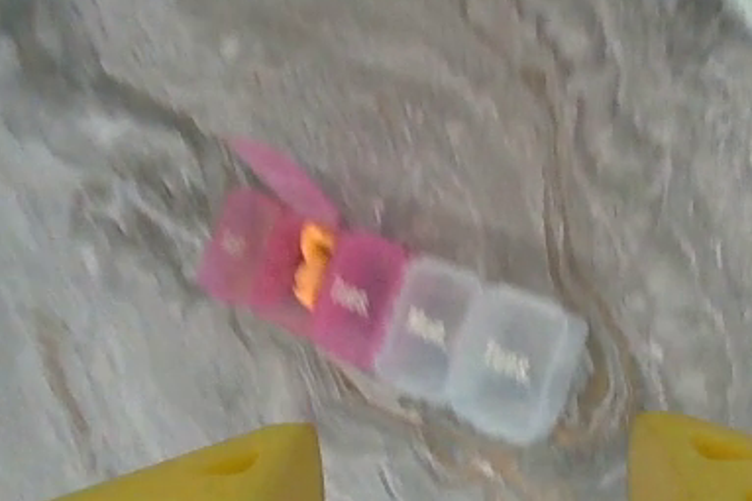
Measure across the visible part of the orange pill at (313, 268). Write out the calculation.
Physical size ≈ 2.9 cm
Edges: (308, 309), (319, 225)
Apparent size = sqrt((319 - 308)^2 + (309 - 225)^2) = 85 px
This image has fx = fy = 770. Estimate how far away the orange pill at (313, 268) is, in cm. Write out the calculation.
Depth = focal length * physical size / apparent size = 770 * 2.9 / 85 = 26.3 cm
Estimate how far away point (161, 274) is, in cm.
32.4
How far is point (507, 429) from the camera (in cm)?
21.6
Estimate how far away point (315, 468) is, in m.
0.090
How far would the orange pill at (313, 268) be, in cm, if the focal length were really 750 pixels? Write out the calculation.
Depth = focal length * physical size / apparent size = 750 * 2.9 / 85 = 25.6 cm
